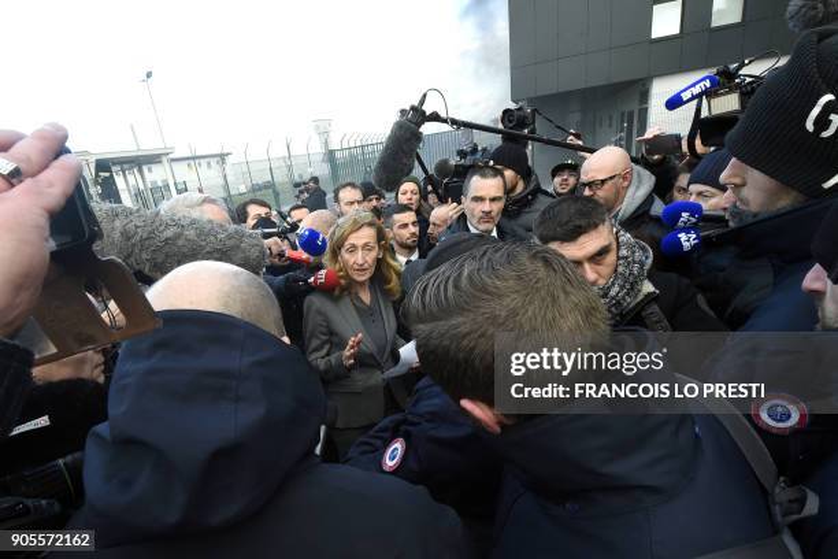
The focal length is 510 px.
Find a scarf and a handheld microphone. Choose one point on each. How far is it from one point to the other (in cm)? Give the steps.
Scarf: pixel (626, 274), depth: about 124.4 cm
Handheld microphone: pixel (692, 91), depth: about 144.0 cm
Offset across the image: about 58.4 cm
Depth offset = 144.0 - 124.4 = 19.6 cm
Straight-line distance = sqrt(offset across the image^2 + depth offset^2) = sqrt(58.4^2 + 19.6^2) = 61.6 cm
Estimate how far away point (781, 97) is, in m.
0.89
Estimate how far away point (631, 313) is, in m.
1.25
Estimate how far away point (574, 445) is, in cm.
64.0
